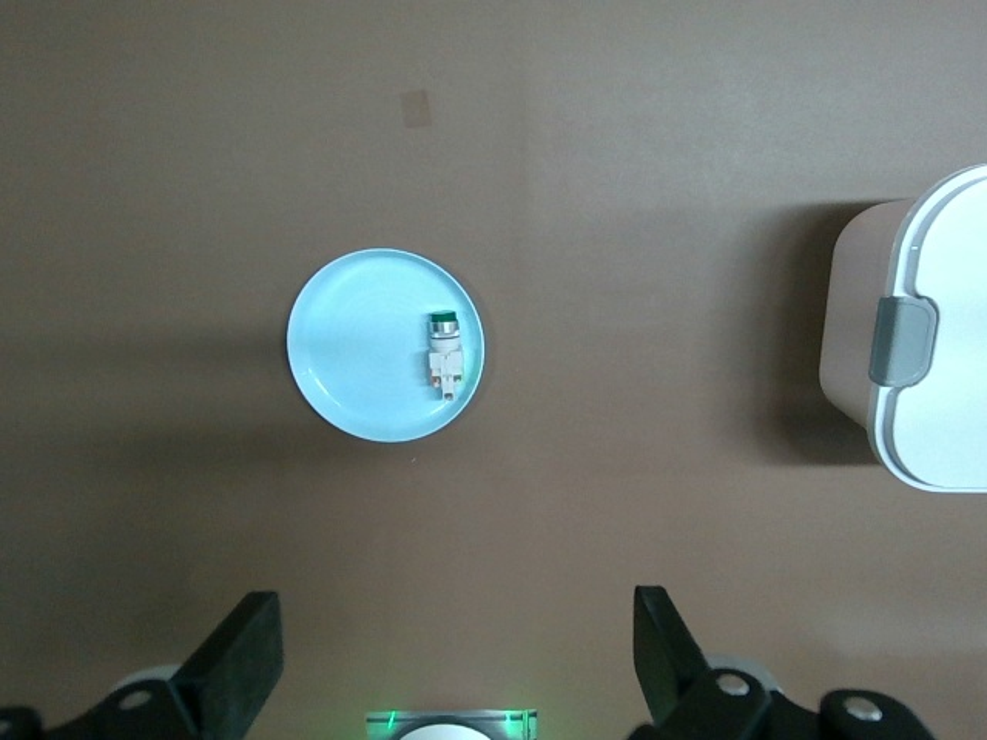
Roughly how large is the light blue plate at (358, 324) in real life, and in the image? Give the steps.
Actual span ≈ 18.5 cm
Edges: (287, 345), (483, 345)
Apparent span = 483 − 287 = 196 px
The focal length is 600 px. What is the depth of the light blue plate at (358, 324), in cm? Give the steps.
Depth = focal length × actual span / apparent span = 600 × 18.5 / 196 = 56.6 cm
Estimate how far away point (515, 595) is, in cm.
64.1
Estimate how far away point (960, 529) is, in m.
0.622
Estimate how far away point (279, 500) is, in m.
0.615
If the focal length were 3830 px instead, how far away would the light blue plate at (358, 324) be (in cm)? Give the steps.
Depth = focal length × actual span / apparent span = 3830 × 18.5 / 196 = 361.5 cm
